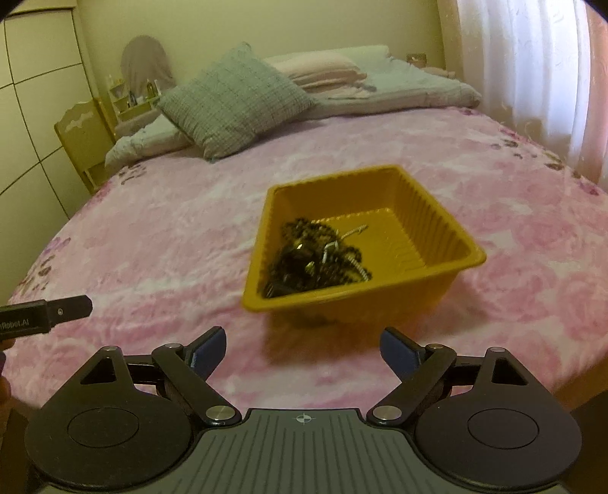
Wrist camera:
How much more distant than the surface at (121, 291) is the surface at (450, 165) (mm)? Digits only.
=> 148
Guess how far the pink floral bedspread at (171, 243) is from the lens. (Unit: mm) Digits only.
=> 461
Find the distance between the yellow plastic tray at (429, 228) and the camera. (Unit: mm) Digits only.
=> 297
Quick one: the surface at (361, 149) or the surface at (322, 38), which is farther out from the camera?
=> surface at (322, 38)
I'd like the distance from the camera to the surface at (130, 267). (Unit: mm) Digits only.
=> 418
